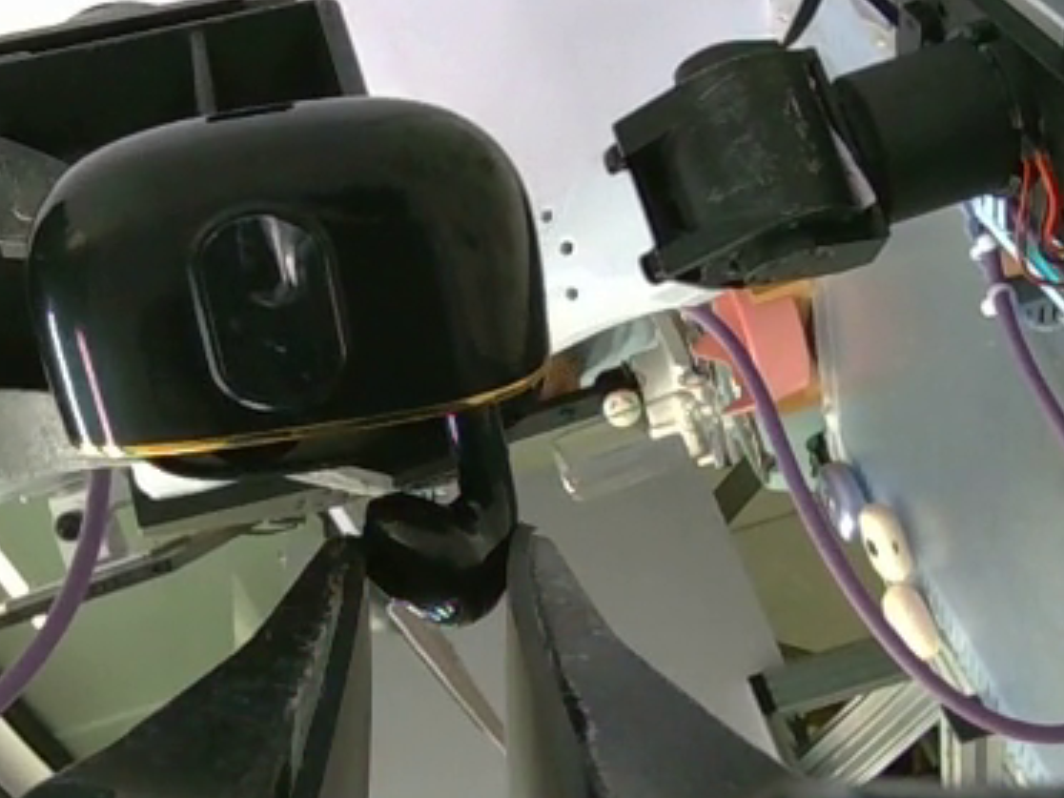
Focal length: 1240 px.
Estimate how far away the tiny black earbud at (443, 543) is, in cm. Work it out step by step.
Real size ≈ 1.9 cm
Opposite edges: (389, 598), (511, 477)
Size in pixels = √((511 - 389)² + (598 - 477)²) = 172 px
Depth = focal length · real size / size in pixels = 1240 · 1.9 / 172 = 13.7 cm
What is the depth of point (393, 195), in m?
0.121
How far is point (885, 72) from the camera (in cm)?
47.2
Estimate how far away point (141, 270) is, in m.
0.120
